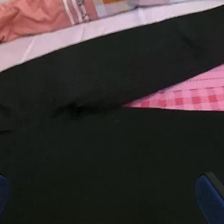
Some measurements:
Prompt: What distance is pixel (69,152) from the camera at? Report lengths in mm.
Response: Around 268 millimeters.

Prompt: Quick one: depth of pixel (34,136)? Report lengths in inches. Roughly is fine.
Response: Maybe 11 inches.

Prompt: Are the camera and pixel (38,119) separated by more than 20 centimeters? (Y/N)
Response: Y.

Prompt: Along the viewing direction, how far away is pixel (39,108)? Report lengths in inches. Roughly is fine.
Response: 13 inches, roughly.

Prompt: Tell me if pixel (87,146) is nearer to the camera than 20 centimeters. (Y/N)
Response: N.

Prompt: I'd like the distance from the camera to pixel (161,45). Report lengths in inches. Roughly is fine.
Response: 15 inches, roughly.

